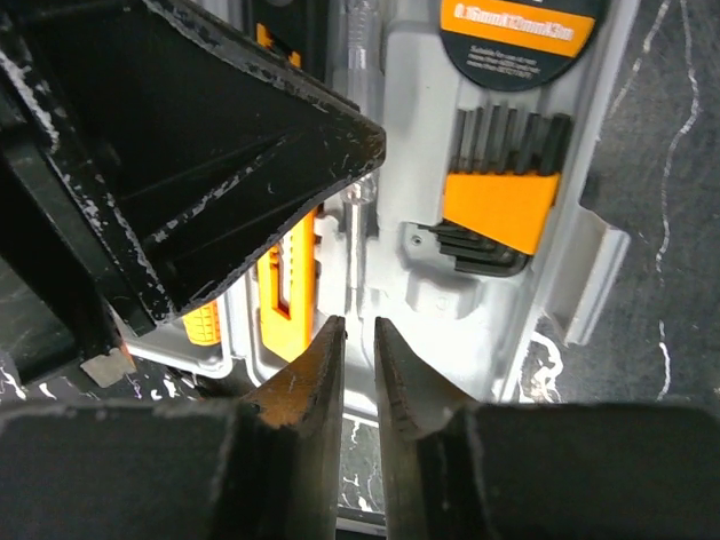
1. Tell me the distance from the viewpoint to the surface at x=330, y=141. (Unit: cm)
The depth is 12 centimeters.
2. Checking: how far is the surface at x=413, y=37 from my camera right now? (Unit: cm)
Somewhere near 14 centimeters.
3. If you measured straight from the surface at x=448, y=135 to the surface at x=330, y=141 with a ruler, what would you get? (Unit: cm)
Estimated: 5 centimeters.
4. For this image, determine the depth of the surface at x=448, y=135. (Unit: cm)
Looks like 15 centimeters.
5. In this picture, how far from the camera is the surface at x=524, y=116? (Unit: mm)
140 millimeters, roughly.
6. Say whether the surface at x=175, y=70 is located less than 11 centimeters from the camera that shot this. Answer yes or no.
yes
